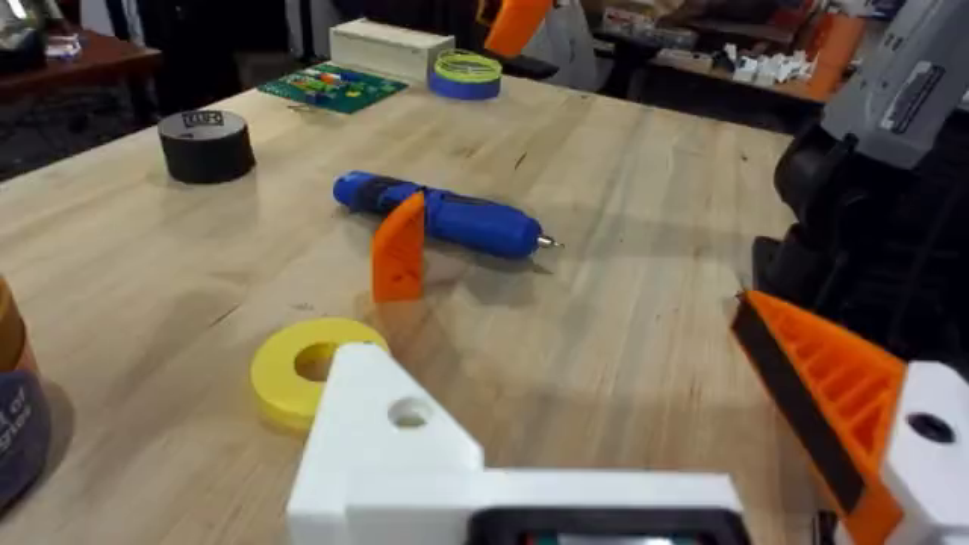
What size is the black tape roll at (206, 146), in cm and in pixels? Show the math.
Physical size: about 8.0 cm
Opposite edges: (165, 155), (246, 137)
Size in the image = sqrt((246 - 165)^2 + (155 - 137)^2) = 83 px
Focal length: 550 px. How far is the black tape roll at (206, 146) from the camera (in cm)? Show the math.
Depth = focal length * physical size / size in the image = 550 * 8.0 / 83 = 53.0 cm
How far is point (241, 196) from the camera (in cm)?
55.2
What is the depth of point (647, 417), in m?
0.37
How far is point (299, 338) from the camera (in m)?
0.38
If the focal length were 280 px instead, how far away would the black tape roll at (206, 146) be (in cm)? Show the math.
Depth = focal length * physical size / size in the image = 280 * 8.0 / 83 = 27.0 cm
